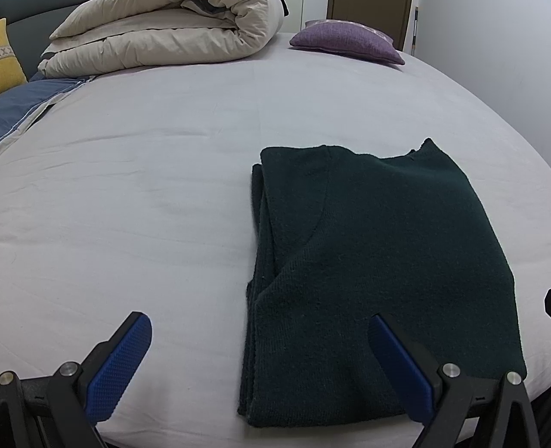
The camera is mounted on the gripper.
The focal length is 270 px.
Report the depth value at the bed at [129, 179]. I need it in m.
About 0.270 m
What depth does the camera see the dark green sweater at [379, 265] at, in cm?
About 17.0 cm
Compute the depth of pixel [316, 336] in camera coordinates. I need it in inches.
About 5.5 in
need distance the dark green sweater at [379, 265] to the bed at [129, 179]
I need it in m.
About 0.273 m
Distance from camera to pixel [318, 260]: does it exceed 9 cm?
Yep
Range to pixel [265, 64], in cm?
About 62.5 cm
